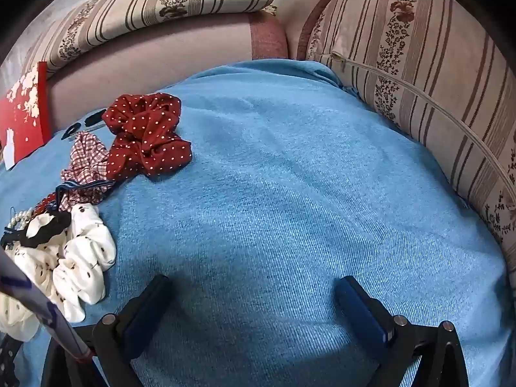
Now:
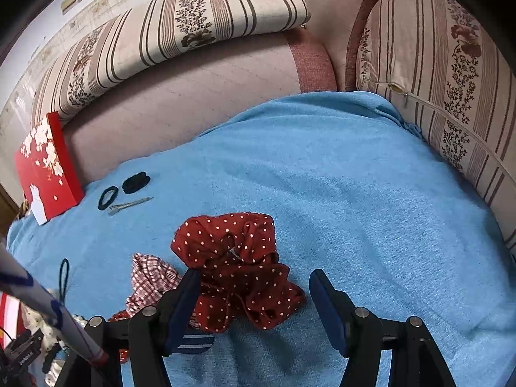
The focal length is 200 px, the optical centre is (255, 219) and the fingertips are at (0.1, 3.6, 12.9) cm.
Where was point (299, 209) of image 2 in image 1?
[214, 115]
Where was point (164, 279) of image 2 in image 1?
[94, 150]
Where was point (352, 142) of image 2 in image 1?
[281, 88]
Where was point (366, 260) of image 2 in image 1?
[262, 140]
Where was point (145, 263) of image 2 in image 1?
[85, 135]
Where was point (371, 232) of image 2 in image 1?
[274, 130]
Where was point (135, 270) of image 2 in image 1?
[76, 141]
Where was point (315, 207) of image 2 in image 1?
[229, 115]
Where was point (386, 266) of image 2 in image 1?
[287, 152]
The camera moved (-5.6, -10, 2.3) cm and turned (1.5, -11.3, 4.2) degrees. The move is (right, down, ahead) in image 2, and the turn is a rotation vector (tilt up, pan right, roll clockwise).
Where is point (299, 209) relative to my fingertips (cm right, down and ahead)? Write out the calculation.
Match in image 1: (214, 115)
Lens distortion: too large to triangulate
Estimated depth ≈ 18.7 cm
Right of the camera = (x − centre x) × depth ÷ focal length = (299 − 255) × 18.7 ÷ 200 = 4.1 cm
Down from the camera = (y − centre y) × depth ÷ focal length = (209 − 219) × 18.7 ÷ 200 = -0.9 cm
Offset = (right, down, depth) − fingertips = (4.1, -0.9, 18.7) − (0.1, 3.6, 12.9) = (4.0, -4.5, 5.8) cm
Between the fingers? no
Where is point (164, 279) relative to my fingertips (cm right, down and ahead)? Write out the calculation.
Match in image 1: (94, 150)
Lens distortion: too large to triangulate
Estimated depth ≈ 14.0 cm
Right of the camera ≈ -7.1 cm
Down from the camera ≈ 4.7 cm
Offset = (right, down, depth) − fingertips = (-7.1, 4.7, 14.0) − (0.1, 3.6, 12.9) = (-7.2, 1.1, 1.1) cm
Between the fingers? no
